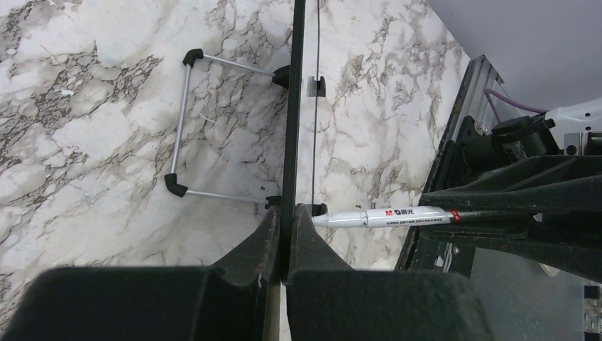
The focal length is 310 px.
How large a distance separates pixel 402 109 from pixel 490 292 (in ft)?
1.113

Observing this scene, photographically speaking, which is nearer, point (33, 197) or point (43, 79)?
point (33, 197)

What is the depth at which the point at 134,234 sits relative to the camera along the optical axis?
0.260 m

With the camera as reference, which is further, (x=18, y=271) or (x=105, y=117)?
(x=105, y=117)

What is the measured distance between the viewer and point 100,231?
0.813ft

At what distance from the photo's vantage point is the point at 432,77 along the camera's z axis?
1.923 ft

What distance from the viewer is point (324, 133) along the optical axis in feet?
1.323

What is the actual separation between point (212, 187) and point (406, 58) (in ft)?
1.419

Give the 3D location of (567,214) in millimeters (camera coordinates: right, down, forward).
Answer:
(118, 18, 136)

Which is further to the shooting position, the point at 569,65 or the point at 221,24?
the point at 569,65

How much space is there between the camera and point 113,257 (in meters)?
0.248

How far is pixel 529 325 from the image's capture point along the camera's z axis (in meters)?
0.548

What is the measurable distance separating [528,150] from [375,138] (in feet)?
0.747

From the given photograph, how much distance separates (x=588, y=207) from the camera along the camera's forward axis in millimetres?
127

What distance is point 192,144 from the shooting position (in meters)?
0.306

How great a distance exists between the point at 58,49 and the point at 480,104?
0.713 metres

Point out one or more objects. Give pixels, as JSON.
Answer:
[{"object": "thin wire stand", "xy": [181, 128]}]

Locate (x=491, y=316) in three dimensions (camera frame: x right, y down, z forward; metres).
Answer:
(0.306, 0.232, 0.496)
